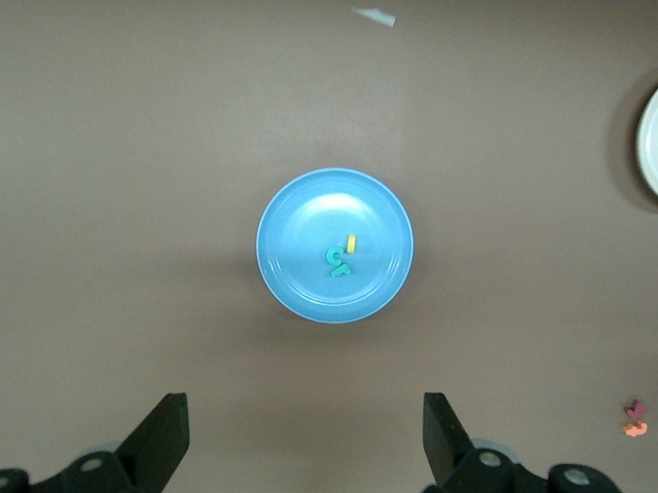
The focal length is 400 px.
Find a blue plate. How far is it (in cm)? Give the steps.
Location: (308, 277)
Opposite edges: (256, 245), (413, 245)
Span in the image = 413 − 256 = 157 px
Real span ≈ 19.8 cm
Distance from the camera = focal length × real span / span in the image = 400 × 19.8 / 157 = 50.4 cm
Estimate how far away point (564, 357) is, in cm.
56.1
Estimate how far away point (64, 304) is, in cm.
52.3
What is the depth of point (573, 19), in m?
0.489
